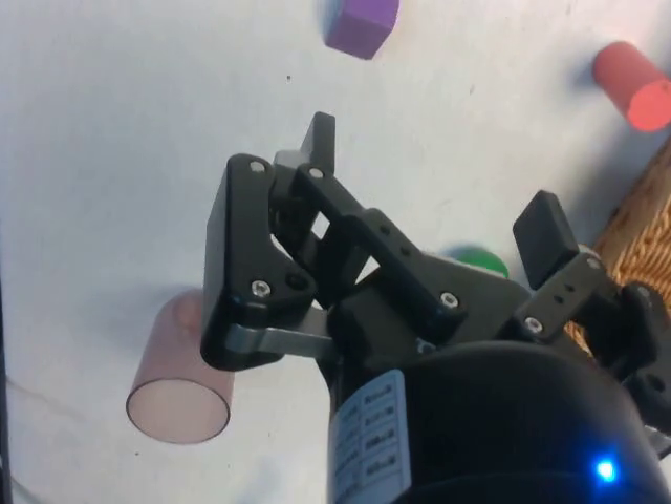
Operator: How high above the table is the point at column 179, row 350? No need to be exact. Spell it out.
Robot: seven centimetres
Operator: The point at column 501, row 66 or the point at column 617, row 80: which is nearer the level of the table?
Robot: the point at column 501, row 66
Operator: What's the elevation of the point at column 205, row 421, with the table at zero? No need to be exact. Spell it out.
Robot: ten centimetres
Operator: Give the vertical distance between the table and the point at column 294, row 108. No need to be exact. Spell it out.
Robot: zero centimetres
